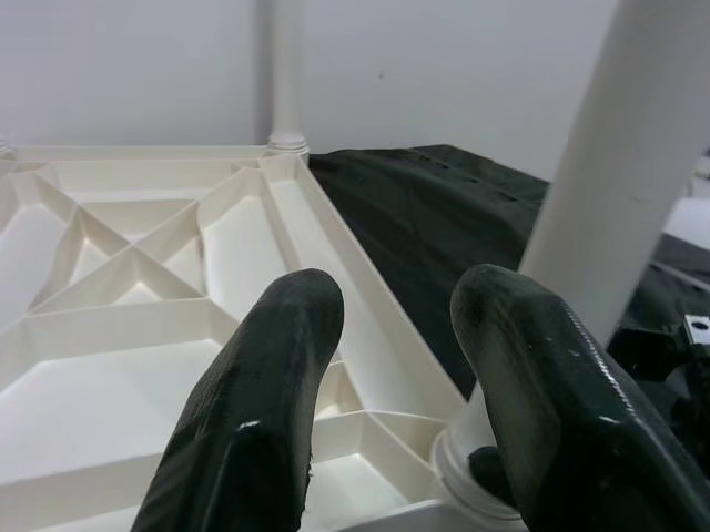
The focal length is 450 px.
Query: The point at column 330, row 297 and the point at column 398, row 378: distance, in centimetres?
Result: Estimated: 16.3 cm.
Query: Has the point at column 479, row 244 got more than 80 cm of space between it and the camera? Write 1 for yes and 0 for no.
Result: 0
Query: How much depth separates the point at column 330, row 297 from the point at column 375, row 375, in centimetres?
Result: Estimated 15.2 cm.
Query: distance from the point at column 641, row 184 to the point at column 375, row 375, in centimetres?
Result: Around 15.6 cm.
Query: I'd like the distance from the camera to the point at column 659, row 198. Report lengths in centimetres.
Result: Roughly 13.9 cm.
Query: If you stretched a string from the point at column 659, row 198 straight to the point at column 293, row 75, how long would it be, in centimetres?
Result: Best guess: 48.5 cm.
Query: How far off is the point at column 398, row 378 from whoever took this picture, in centimetres?
Result: 24.5 cm or so.
Query: Say whether the point at column 293, row 75 is located less than 70 cm from the camera that shot this. Write 1 for yes and 0 for no.
Result: 1
